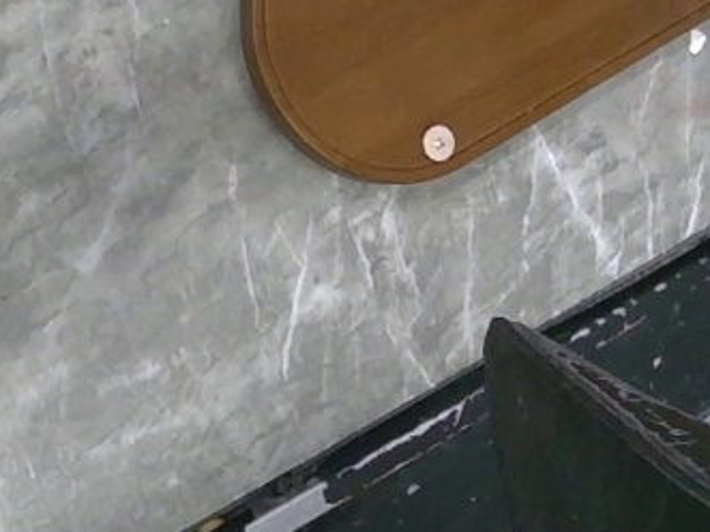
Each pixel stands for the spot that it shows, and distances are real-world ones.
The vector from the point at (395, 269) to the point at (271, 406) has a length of 6 centimeters.
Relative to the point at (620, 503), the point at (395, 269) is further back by 23 centimeters.
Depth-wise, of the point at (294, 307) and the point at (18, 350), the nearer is the point at (18, 350).
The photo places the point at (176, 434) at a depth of 29 centimeters.
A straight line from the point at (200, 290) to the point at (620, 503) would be 21 centimeters long.
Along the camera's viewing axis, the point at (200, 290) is 29 centimeters out.
